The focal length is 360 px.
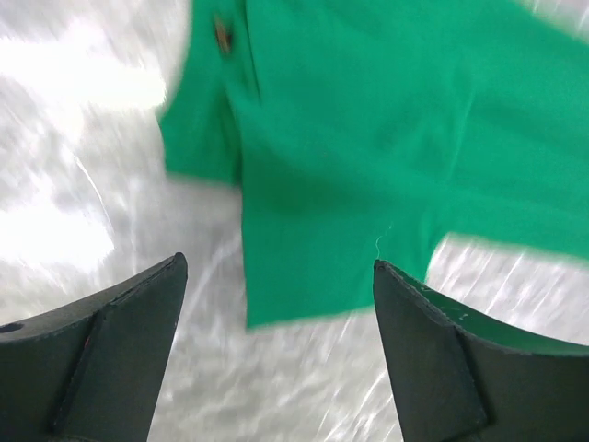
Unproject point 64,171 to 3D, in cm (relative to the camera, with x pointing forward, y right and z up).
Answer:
(21.5, -13.8, 3.1)

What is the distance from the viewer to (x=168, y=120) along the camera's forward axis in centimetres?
22.7

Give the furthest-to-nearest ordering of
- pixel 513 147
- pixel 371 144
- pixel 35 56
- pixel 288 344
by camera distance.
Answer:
pixel 513 147, pixel 288 344, pixel 371 144, pixel 35 56

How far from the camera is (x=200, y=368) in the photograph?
277 millimetres

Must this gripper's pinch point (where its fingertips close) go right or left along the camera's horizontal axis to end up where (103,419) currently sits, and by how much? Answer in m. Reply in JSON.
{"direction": "left", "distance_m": 0.040}

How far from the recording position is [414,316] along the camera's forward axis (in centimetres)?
9.8

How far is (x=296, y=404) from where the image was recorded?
31.9 cm

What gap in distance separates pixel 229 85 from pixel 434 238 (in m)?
0.222

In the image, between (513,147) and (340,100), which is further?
(513,147)

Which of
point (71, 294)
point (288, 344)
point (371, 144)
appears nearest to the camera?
point (71, 294)

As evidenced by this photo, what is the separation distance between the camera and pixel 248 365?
0.959 feet

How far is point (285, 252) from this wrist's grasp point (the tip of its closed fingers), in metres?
0.128

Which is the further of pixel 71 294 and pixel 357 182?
pixel 357 182

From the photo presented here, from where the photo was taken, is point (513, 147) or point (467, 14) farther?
point (513, 147)

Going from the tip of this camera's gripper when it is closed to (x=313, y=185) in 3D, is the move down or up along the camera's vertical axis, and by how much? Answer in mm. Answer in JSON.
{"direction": "up", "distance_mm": 46}

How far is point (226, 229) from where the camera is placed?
0.259 m

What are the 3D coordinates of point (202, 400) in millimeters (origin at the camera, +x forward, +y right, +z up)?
(285, -72, -141)

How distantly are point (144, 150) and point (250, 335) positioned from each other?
0.525 ft

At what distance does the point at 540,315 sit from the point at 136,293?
0.470 m

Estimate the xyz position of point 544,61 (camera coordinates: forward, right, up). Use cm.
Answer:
(32.5, 22.9, 14.8)

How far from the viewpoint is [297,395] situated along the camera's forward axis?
317mm

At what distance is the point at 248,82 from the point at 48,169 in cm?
13.2

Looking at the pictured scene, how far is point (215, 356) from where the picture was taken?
280mm

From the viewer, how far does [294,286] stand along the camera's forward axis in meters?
0.287

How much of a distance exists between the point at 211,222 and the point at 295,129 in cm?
8.8

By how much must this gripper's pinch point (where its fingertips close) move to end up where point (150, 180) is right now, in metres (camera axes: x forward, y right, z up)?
(0.084, -0.087, 0.046)

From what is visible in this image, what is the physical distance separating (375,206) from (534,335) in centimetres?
22.3
